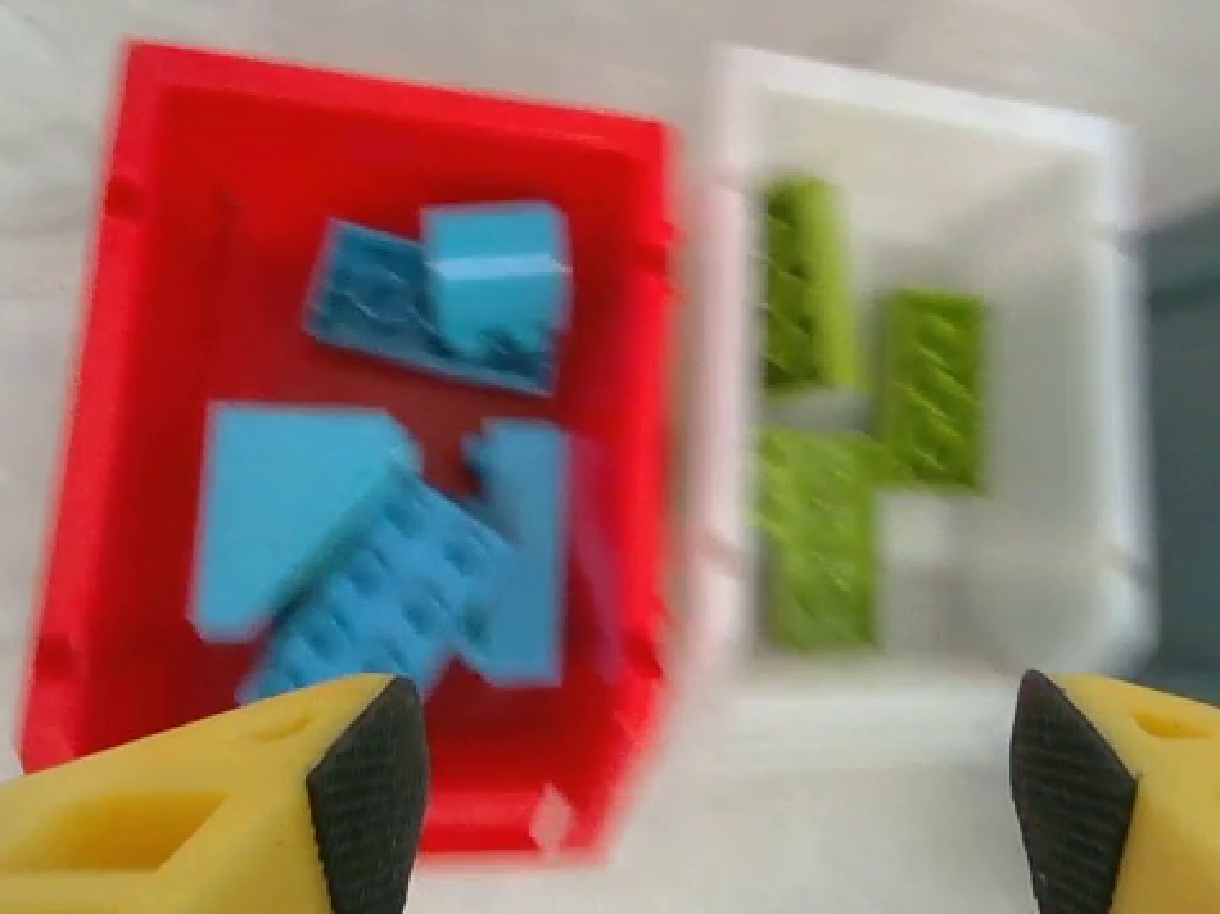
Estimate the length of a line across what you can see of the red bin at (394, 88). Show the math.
Actual size ≈ 12.0 cm
Edge pixels: (69, 414), (666, 507)
Size in the image = √((666 − 69)² + (507 − 414)²) = 604 px
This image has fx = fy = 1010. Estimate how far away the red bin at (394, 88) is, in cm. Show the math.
Depth = focal length × actual size / size in the image = 1010 × 12.0 / 604 = 20.1 cm
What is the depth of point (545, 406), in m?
0.290
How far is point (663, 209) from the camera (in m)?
0.237
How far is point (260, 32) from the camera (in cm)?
29.1
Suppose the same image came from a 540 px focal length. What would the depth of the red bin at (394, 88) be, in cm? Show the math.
Depth = focal length × actual size / size in the image = 540 × 12.0 / 604 = 10.7 cm
